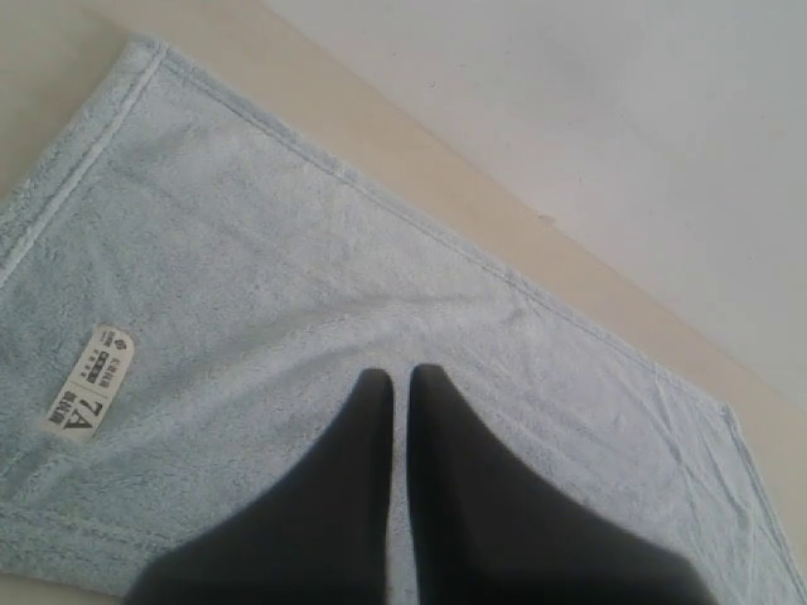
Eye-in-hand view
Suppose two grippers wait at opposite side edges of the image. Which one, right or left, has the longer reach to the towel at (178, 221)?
right

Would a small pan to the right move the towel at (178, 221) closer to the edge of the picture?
yes

